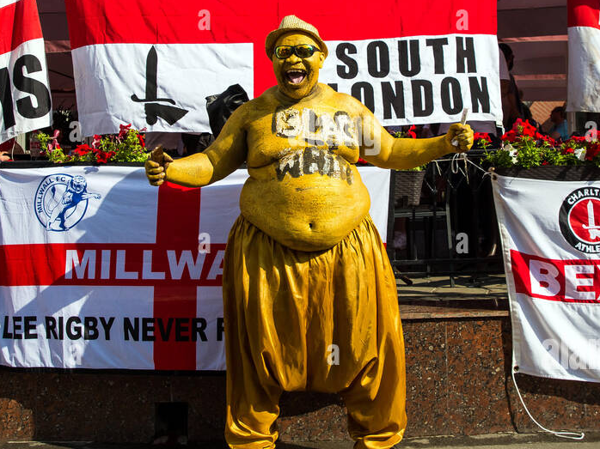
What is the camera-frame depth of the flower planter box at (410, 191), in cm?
505.5
